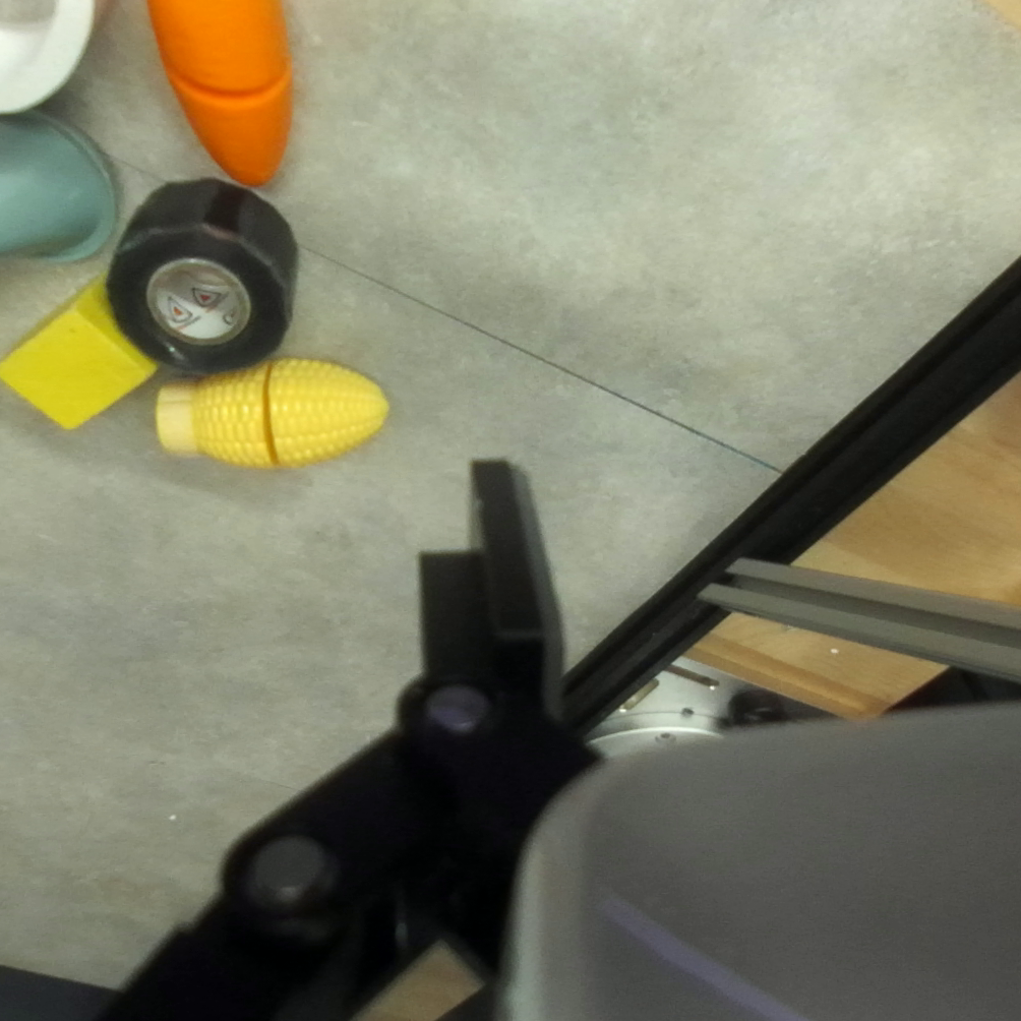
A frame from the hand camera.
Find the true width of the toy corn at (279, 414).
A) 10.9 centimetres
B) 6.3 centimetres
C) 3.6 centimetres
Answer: C)
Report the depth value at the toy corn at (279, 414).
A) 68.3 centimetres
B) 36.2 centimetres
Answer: B)
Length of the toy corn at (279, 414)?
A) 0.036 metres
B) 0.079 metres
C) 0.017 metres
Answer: B)
